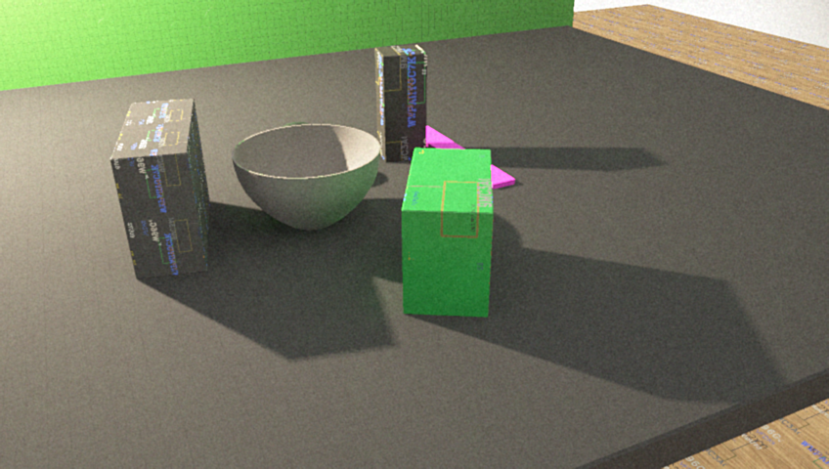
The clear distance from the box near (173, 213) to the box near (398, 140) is 0.19m.
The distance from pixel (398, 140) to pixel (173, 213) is 0.29m.
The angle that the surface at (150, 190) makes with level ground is 90 deg.
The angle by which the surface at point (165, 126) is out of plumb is 90 deg.
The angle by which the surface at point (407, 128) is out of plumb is 0 deg.
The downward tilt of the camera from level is 28 deg.
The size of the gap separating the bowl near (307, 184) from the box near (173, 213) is 0.03m.
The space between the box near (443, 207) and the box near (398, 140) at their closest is 0.18m.
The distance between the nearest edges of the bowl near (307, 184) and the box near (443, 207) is 0.04m.
